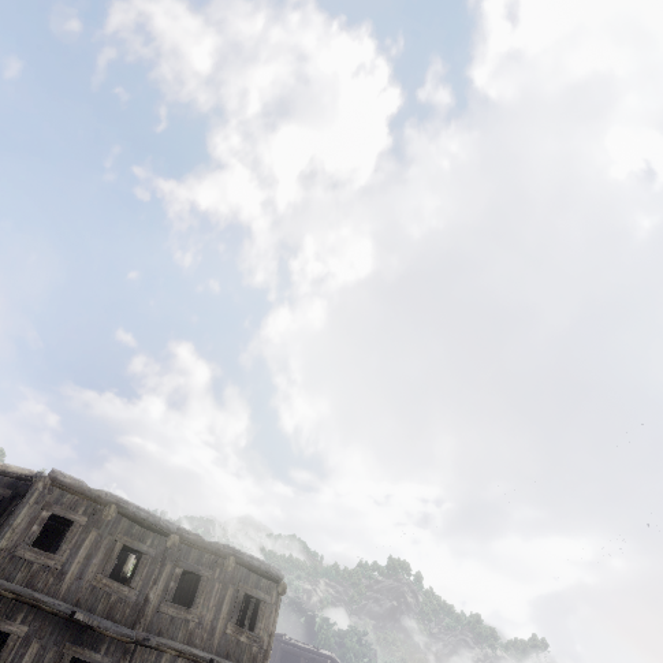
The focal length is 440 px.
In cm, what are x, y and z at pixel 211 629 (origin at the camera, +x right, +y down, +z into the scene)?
(-391, 928, 1424)

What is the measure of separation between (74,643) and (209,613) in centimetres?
393

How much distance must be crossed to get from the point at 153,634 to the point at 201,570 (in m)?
2.06

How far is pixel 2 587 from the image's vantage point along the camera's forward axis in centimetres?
1122

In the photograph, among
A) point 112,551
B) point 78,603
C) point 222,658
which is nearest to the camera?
point 78,603

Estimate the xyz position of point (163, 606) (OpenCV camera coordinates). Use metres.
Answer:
(-5.21, 8.25, 13.56)

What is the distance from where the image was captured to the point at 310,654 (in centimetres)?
4301

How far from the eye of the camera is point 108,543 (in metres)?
13.3

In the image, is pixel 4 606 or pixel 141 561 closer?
pixel 4 606

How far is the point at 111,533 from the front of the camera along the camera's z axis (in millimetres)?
13470

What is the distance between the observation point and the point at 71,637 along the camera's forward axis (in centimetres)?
1192

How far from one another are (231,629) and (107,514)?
5.43 meters

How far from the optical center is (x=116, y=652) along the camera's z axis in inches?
490

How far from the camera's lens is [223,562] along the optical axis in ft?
50.1

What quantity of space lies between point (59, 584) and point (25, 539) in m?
1.57

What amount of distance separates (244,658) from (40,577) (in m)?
6.81

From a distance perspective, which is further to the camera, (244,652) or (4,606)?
(244,652)

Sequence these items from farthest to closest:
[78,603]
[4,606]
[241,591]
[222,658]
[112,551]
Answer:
[241,591] > [222,658] > [112,551] > [78,603] > [4,606]

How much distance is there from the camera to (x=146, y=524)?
14.2 m

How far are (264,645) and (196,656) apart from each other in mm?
2453

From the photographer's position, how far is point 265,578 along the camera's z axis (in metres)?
16.0

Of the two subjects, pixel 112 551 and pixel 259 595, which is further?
pixel 259 595

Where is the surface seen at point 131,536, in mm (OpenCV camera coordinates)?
(-6394, 6394, 13833)
